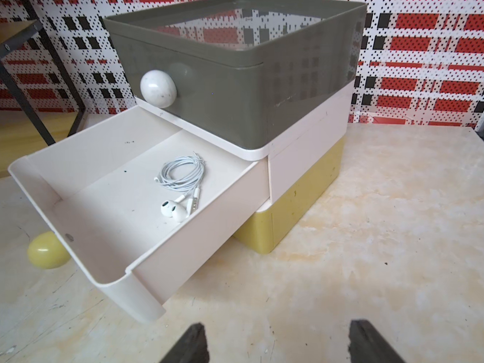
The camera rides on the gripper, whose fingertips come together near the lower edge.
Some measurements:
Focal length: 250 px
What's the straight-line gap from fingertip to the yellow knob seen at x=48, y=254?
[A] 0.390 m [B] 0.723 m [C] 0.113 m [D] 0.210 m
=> [D]
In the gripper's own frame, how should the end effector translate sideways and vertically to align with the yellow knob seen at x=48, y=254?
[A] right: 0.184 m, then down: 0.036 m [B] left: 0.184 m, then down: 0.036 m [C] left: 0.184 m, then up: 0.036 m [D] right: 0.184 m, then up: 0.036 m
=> [B]
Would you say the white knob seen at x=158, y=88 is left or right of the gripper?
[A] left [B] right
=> [A]
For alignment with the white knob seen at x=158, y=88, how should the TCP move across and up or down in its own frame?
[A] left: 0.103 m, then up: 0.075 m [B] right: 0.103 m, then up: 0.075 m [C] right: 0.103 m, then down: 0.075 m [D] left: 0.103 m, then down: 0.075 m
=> [A]
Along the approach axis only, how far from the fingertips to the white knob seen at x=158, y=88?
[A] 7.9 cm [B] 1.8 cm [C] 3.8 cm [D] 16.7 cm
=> [D]
